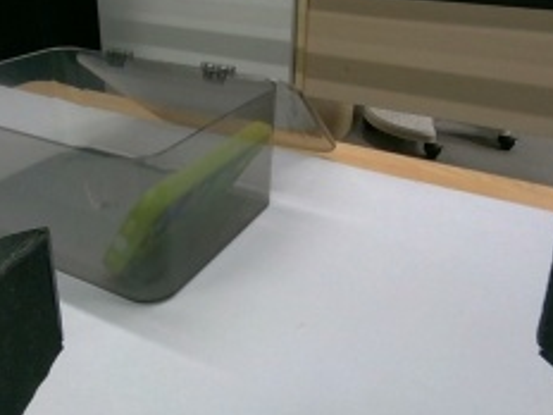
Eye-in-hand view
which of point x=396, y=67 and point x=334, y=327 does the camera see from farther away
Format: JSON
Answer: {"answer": "point x=396, y=67"}
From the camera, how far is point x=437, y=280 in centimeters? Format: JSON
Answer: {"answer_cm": 34.6}
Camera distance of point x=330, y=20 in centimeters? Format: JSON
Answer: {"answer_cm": 148.0}
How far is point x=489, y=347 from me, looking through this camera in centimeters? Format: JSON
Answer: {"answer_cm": 29.4}
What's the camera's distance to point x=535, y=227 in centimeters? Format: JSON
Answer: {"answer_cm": 41.0}
